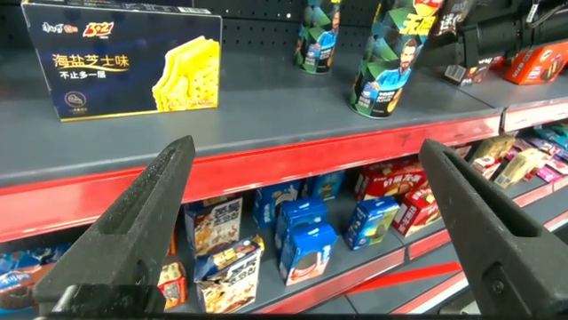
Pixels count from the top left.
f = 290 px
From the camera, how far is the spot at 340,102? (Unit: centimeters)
39.9 cm.

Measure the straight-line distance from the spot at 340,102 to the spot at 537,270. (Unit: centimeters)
Close to 35.0 cm.

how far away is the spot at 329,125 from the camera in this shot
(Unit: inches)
About 13.1 in.

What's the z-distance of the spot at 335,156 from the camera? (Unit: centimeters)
33.2 cm or so.

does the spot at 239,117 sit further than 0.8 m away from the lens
Nope

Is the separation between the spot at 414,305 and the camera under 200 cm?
Yep

